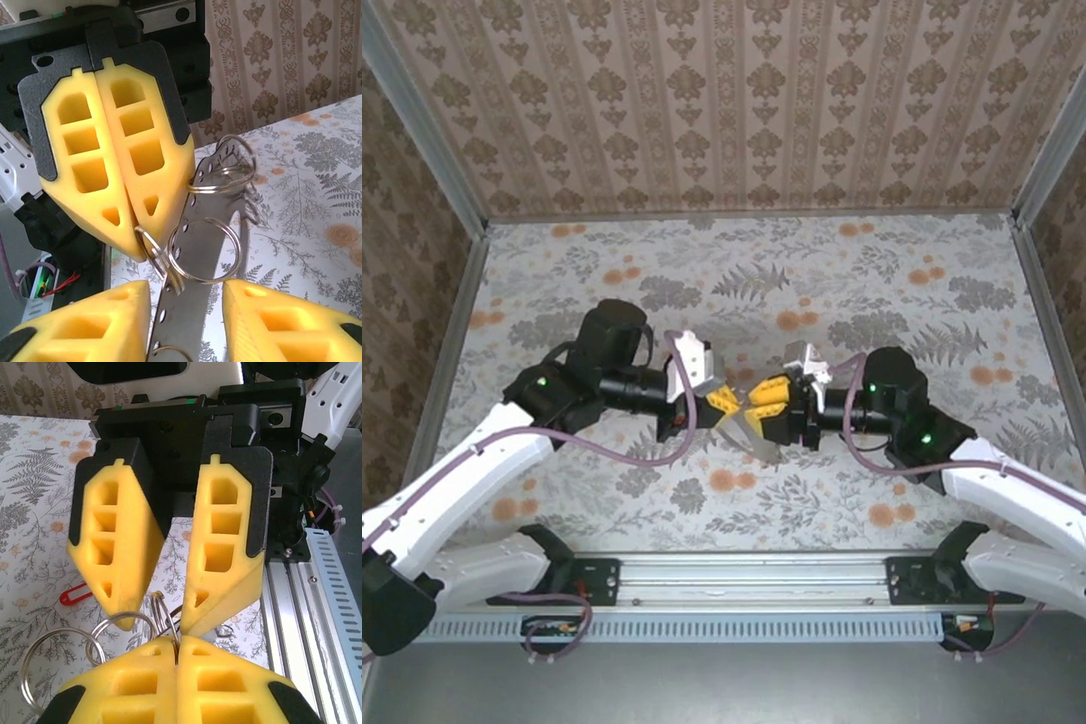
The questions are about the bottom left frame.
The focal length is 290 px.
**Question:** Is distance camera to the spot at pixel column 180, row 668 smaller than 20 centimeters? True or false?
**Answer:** true

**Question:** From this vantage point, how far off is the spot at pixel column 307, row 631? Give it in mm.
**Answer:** 372 millimeters

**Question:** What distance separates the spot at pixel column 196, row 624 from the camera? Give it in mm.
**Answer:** 99 millimeters

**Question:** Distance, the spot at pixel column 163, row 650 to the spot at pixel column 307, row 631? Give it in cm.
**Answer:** 34.4 centimeters

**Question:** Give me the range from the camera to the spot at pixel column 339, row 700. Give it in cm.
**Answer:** 32.4 centimeters

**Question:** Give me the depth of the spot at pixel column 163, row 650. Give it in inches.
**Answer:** 3.2 inches

